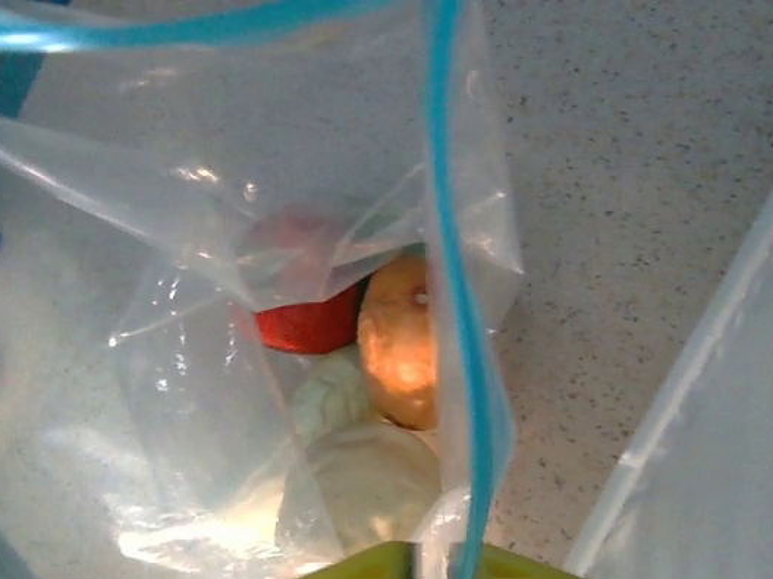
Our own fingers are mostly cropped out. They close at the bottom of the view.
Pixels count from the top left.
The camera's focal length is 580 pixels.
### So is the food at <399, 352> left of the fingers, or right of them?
left

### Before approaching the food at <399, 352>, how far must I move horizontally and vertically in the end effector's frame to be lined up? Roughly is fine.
left 1 cm, down 3 cm

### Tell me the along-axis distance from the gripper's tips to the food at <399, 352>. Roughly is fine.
about 14 cm

